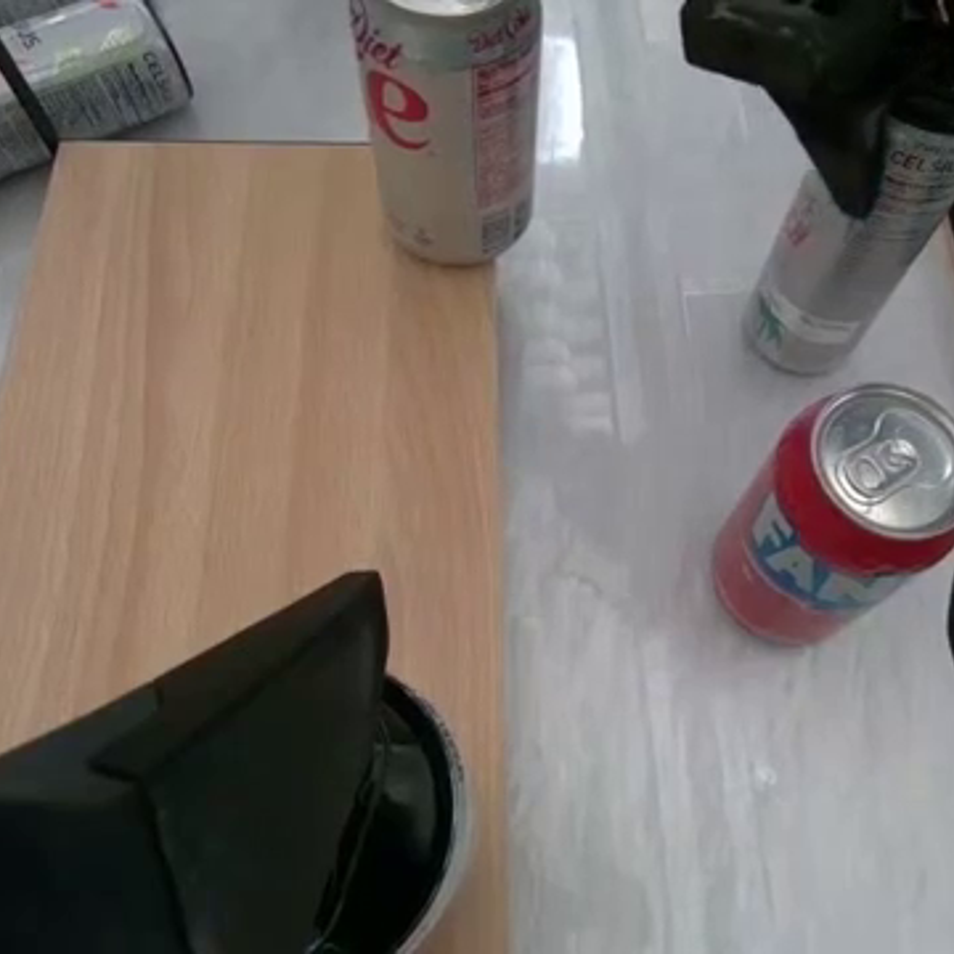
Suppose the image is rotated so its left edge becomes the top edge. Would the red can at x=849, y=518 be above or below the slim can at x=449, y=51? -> Below
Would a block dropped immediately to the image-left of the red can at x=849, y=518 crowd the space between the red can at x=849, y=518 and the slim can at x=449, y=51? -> Yes
